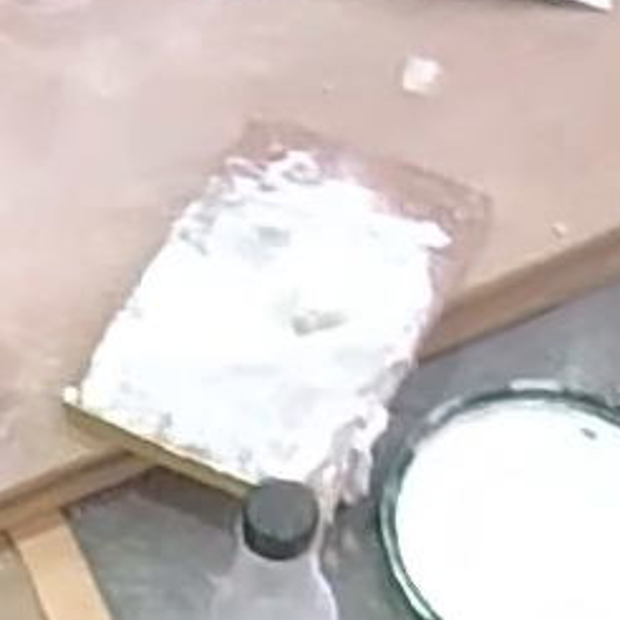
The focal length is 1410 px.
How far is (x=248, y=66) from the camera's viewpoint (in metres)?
0.896

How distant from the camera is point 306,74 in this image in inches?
34.86

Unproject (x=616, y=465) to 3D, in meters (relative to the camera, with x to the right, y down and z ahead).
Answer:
(0.162, 0.083, 0.768)

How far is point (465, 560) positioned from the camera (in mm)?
729

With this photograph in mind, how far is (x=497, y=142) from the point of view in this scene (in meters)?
0.848

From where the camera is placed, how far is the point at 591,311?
0.829 m

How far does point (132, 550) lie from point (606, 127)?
0.369m

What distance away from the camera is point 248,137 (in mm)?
849

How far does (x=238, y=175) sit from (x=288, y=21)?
151 mm

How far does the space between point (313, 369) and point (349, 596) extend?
0.119m

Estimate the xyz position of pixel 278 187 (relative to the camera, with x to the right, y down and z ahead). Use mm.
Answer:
(-18, -68, 803)

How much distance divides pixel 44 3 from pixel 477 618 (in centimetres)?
49.0

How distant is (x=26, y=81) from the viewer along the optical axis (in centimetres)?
87.9

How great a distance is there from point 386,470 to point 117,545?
5.89 inches

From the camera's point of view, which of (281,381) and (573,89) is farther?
(573,89)

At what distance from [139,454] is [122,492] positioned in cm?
5.2

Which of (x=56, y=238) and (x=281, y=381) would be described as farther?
(x=56, y=238)

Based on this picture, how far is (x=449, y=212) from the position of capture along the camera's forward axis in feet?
2.572

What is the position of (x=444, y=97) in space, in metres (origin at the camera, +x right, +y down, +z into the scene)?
(0.079, -0.126, 0.872)

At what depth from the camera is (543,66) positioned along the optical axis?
0.878 metres
